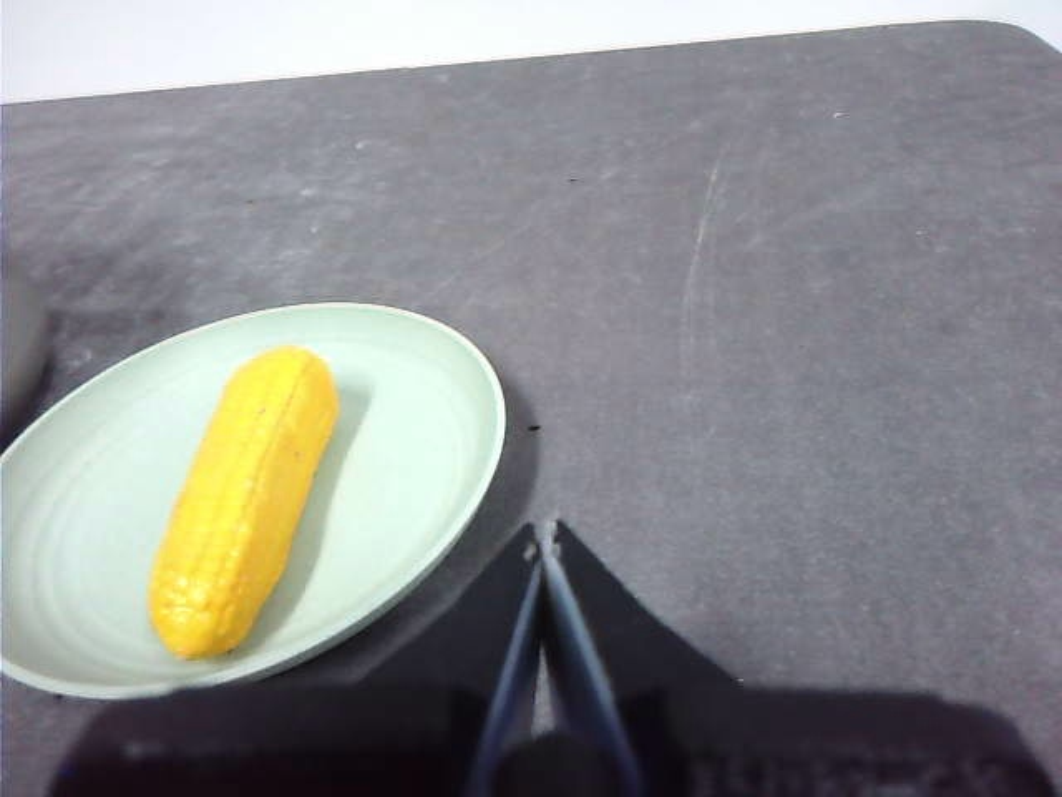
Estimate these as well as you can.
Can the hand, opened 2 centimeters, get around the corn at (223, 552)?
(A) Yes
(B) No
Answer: (B) No
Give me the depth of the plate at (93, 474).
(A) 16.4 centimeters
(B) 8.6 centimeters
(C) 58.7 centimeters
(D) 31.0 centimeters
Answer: (D) 31.0 centimeters
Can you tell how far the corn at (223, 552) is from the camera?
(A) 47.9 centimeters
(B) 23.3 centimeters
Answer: (B) 23.3 centimeters
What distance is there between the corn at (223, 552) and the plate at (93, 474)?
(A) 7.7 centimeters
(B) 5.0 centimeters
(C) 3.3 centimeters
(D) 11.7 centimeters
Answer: (D) 11.7 centimeters
